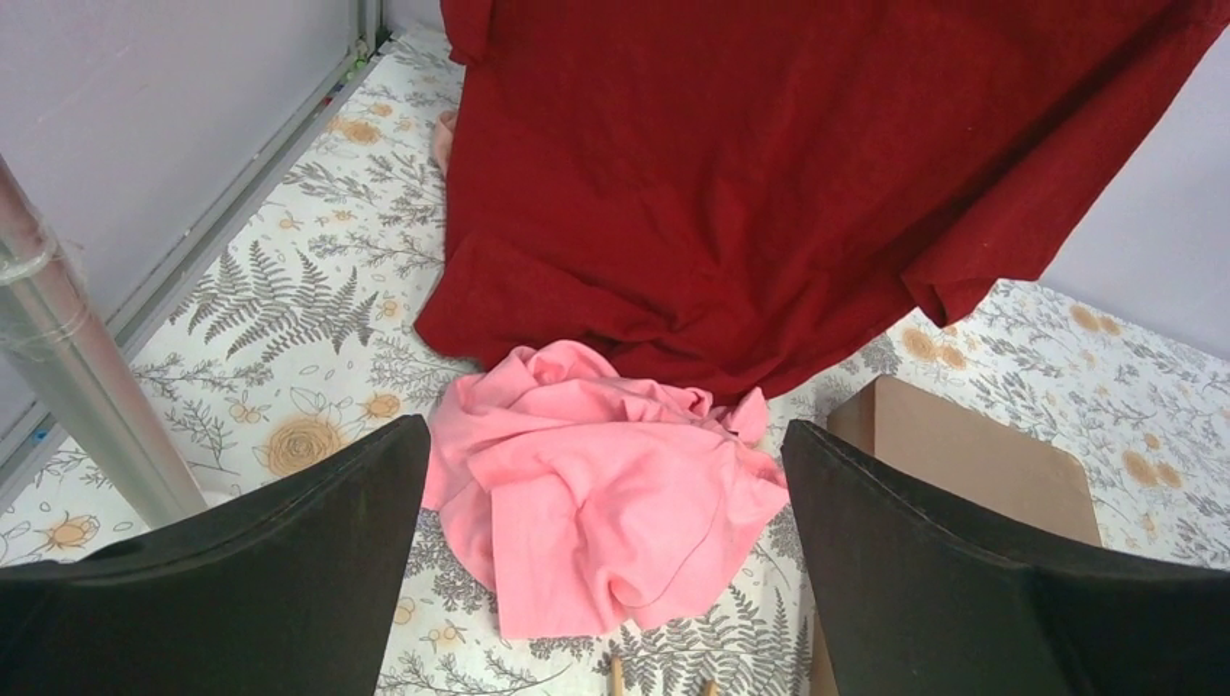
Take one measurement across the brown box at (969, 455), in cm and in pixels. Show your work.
Physical size ≈ 20.6 cm
Edge pixels: (846, 402), (1092, 508)
Apparent size = sqrt((1092 - 846)^2 + (508 - 402)^2) = 268 px
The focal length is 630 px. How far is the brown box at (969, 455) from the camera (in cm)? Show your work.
Distance from the camera = focal length * physical size / apparent size = 630 * 20.6 / 268 = 48.4 cm
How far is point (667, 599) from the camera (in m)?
0.352
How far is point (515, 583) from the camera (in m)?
0.359
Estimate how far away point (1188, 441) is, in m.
0.681
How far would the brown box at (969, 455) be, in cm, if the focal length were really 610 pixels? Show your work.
Distance from the camera = focal length * physical size / apparent size = 610 * 20.6 / 268 = 46.9 cm
